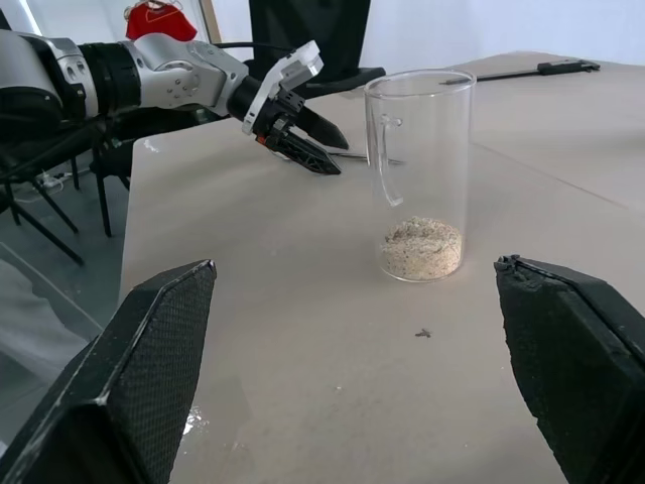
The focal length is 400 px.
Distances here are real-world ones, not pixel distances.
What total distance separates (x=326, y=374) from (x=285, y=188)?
238 mm

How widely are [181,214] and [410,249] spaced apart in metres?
0.241

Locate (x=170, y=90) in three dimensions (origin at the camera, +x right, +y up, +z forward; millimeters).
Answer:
(-141, 145, 381)

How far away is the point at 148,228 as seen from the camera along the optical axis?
38.1 centimetres

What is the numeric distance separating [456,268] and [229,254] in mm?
176

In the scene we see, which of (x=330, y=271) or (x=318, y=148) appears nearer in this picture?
(x=330, y=271)

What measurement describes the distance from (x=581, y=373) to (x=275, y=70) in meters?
0.397

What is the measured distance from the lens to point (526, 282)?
84 mm

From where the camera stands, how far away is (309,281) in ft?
0.923

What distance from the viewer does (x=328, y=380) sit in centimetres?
21.2

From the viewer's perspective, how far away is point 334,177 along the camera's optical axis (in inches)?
16.38

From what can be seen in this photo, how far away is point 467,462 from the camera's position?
16.5 cm

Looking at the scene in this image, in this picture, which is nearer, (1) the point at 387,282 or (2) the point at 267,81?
(1) the point at 387,282

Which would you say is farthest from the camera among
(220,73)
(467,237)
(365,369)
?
(220,73)

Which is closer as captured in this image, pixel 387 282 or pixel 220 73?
pixel 387 282

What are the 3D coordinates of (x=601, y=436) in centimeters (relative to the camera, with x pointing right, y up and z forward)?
(4.4, -3.0, 6.2)

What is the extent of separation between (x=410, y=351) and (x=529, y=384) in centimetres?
14.2

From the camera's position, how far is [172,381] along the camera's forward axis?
0.072 m

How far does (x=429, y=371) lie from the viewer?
20.7 centimetres

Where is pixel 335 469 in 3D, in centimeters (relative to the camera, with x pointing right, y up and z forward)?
(0.8, -10.0, 17.3)

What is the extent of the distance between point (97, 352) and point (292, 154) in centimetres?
37.3

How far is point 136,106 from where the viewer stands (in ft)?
1.227

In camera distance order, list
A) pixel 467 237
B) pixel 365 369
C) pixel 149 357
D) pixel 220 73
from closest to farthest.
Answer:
pixel 149 357, pixel 365 369, pixel 467 237, pixel 220 73
